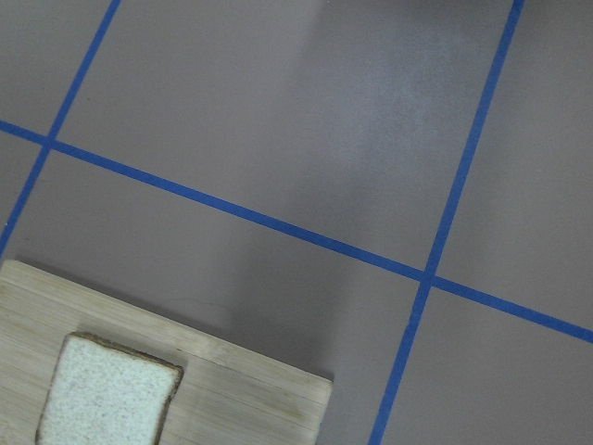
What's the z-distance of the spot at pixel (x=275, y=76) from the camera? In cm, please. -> 43.9
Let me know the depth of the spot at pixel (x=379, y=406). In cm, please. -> 37.9
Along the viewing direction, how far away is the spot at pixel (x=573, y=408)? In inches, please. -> 14.4
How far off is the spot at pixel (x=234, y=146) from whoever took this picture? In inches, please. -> 16.9
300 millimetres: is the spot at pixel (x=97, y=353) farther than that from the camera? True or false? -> true
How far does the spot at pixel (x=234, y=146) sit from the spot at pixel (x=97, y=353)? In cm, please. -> 22.8
